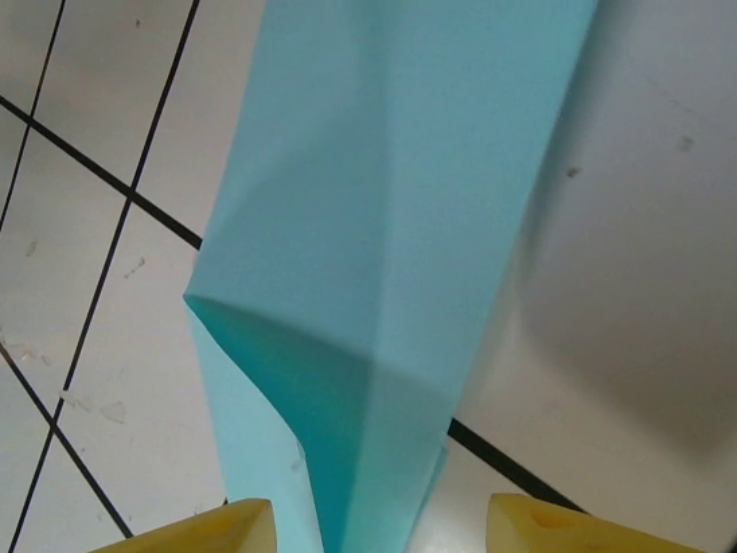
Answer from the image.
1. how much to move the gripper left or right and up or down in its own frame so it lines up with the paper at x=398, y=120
5 millimetres to the right; 60 millimetres up
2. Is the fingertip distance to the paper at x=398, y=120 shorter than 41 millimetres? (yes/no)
no
